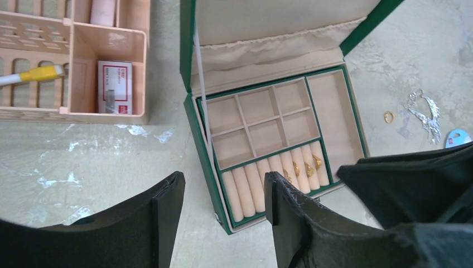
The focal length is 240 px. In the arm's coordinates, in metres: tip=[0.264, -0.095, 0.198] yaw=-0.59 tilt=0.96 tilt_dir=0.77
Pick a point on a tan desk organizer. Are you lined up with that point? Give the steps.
Tan desk organizer: pixel (44, 37)
Spot straight below the gripper: (193, 167)
Offset right in the image ≈ -0.158 m
Offset up in the image ≈ 0.131 m
Image right, in the arm's axes = (cos(yaw), sin(yaw)) = (cos(-0.59), sin(-0.59)) = (0.831, -0.556)
Image up, in the arm's axes = (-sin(yaw), cos(yaw)) = (0.556, 0.831)
Move = offset right × image right + offset up × image up = -0.158 × (0.831, -0.556) + 0.131 × (0.556, 0.831) = (-0.058, 0.197) m
Goal = tip + move = (0.264, -0.095) + (-0.058, 0.197) = (0.206, 0.102) m
Length of the move = √((-0.058)² + 0.197²) = 0.205 m
Lined up (within 0.02 m)? 0.205 ≥ 0.02, so no
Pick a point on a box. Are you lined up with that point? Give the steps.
Box: pixel (115, 77)
Spot straight below the gripper: (193, 167)
Offset right in the image ≈ -0.096 m
Offset up in the image ≈ 0.106 m
Image right, in the arm's axes = (cos(yaw), sin(yaw)) = (cos(-0.59), sin(-0.59)) = (0.831, -0.556)
Image up, in the arm's axes = (-sin(yaw), cos(yaw)) = (0.556, 0.831)
Move = offset right × image right + offset up × image up = -0.096 × (0.831, -0.556) + 0.106 × (0.556, 0.831) = (-0.021, 0.141) m
Goal = tip + move = (0.264, -0.095) + (-0.021, 0.141) = (0.243, 0.046) m
Length of the move = √((-0.021)² + 0.141²) = 0.143 m
Lined up (within 0.02 m)? 0.143 ≥ 0.02, so no
